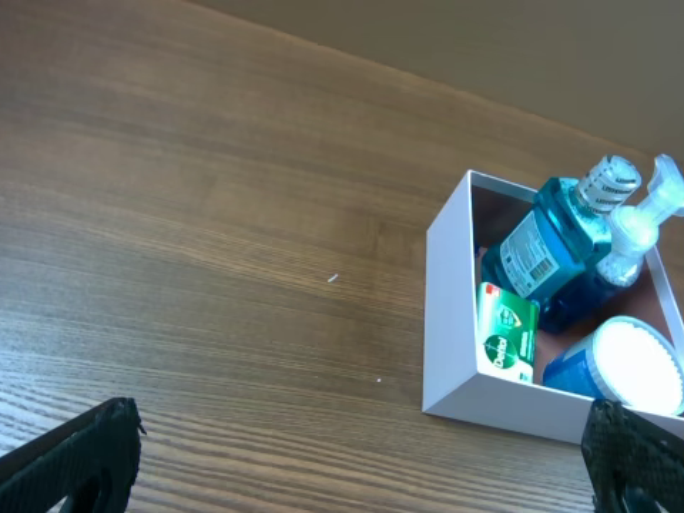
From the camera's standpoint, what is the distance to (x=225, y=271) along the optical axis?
39.0 cm

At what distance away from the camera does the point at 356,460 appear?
33.1cm

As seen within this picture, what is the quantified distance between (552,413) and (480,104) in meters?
0.454

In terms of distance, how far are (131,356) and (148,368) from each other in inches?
0.58

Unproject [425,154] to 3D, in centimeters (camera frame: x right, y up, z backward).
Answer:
(9.9, 12.1, -54.5)

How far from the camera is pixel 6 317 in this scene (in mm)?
327

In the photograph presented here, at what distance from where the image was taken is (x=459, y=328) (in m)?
0.341

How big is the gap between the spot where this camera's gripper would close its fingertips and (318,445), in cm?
25.7

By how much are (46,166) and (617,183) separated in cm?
45.2

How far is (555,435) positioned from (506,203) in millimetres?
204

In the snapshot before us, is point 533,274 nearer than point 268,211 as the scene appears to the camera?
Yes

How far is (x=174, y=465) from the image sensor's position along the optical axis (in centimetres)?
30.1

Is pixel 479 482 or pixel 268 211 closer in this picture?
pixel 479 482

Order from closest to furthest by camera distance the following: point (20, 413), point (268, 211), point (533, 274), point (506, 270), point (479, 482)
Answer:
point (20, 413), point (479, 482), point (533, 274), point (506, 270), point (268, 211)

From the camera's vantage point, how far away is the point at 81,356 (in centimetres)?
32.5

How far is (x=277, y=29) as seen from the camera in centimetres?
61.0

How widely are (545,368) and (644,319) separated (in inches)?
4.02

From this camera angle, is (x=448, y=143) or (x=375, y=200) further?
(x=448, y=143)

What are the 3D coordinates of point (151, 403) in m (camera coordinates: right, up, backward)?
(-0.129, -0.100, -0.319)

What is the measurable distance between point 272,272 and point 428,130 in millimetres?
295

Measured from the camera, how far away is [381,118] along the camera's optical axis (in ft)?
1.841

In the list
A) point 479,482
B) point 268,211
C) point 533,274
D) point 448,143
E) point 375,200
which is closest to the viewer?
point 479,482

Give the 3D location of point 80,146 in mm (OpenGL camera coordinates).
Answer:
(-235, 100, -425)

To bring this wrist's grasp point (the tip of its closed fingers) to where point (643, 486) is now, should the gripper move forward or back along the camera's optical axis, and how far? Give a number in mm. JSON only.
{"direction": "back", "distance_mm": 21}

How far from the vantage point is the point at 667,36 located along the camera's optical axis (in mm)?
552

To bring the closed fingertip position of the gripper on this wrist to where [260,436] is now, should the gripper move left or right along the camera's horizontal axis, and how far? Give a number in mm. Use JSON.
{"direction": "left", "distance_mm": 60}

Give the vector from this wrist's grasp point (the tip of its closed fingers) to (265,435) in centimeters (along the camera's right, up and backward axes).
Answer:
(-5.7, -9.1, -23.0)
